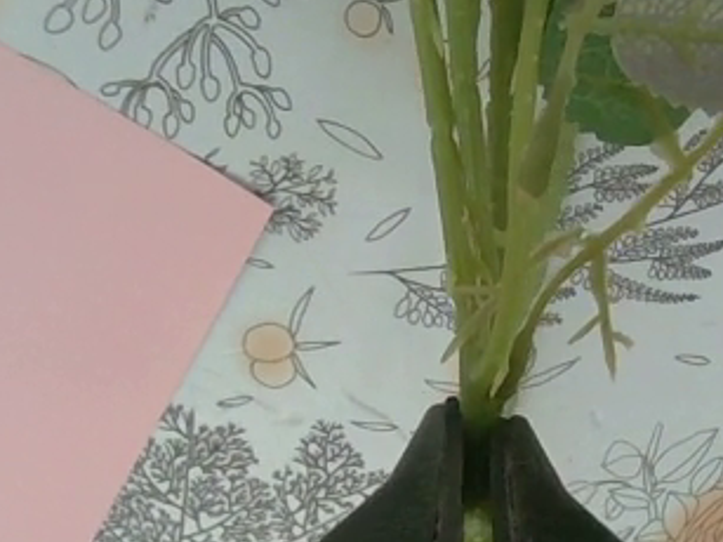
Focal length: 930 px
Of the spot at (559,83) and the spot at (342,97), which lies nearer to the camera?
A) the spot at (342,97)
B) the spot at (559,83)
B
Check whether the spot at (161,496) lies at a greater depth than the spot at (418,102).
A) No
B) Yes
B
I'd like the distance from the camera to the spot at (41,302).
A) 0.708 meters
B) 0.382 meters
C) 0.206 meters
C
